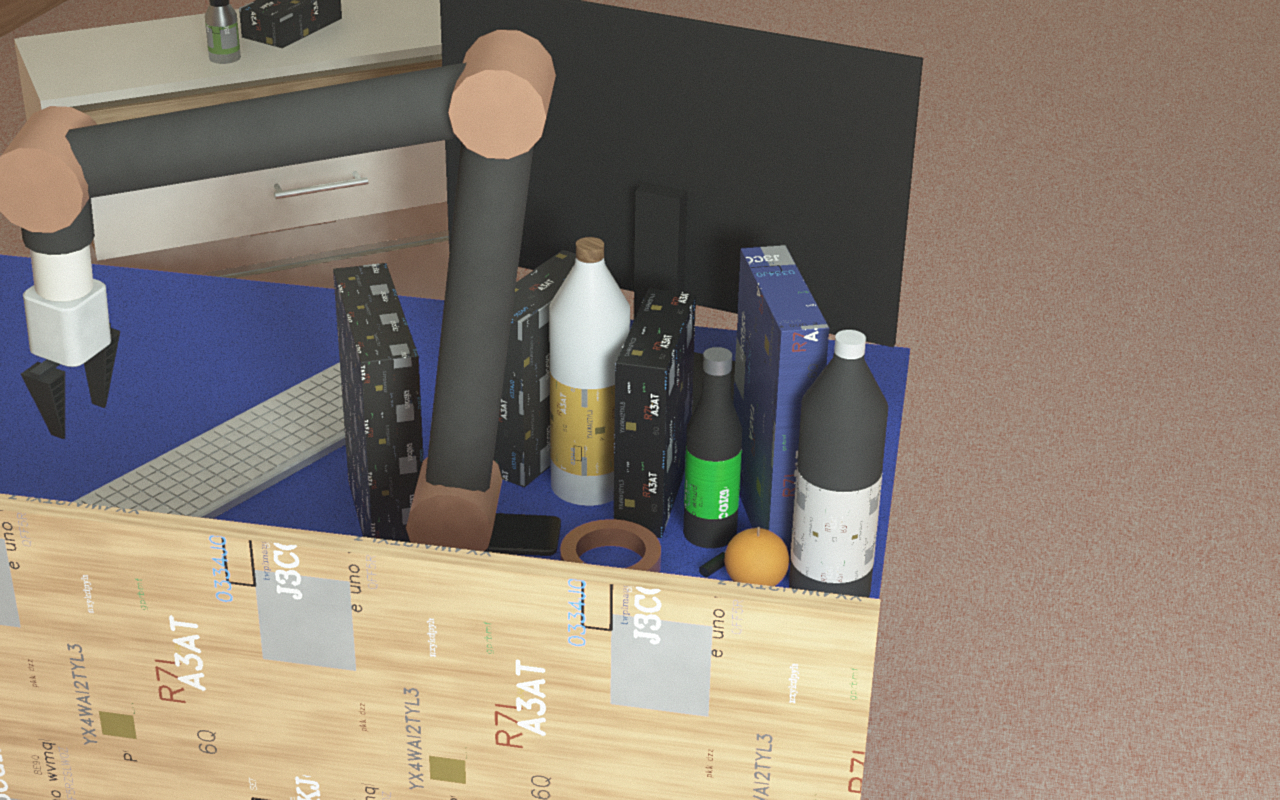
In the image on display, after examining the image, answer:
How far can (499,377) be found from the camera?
187.7 centimetres

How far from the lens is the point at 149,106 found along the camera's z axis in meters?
3.06

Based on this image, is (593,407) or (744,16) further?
(744,16)

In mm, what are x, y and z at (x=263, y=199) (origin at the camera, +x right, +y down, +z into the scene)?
(-543, -289, 2926)

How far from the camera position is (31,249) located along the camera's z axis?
1809 millimetres

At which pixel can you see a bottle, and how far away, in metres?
(585, 377), 2.210 metres

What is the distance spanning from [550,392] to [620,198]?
0.28m

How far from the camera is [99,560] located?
1545 mm

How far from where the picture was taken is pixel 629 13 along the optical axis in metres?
2.27

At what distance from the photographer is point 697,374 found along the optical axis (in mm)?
2527

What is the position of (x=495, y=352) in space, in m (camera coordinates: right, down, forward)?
(-0.132, -0.043, 1.854)

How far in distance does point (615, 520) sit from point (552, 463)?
0.385ft

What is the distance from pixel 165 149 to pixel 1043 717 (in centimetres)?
180.9

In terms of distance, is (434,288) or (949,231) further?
(949,231)

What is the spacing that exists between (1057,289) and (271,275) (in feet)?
5.76

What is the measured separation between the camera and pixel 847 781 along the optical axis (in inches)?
60.22

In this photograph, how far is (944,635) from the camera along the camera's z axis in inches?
127.25

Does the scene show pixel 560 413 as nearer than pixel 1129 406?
Yes
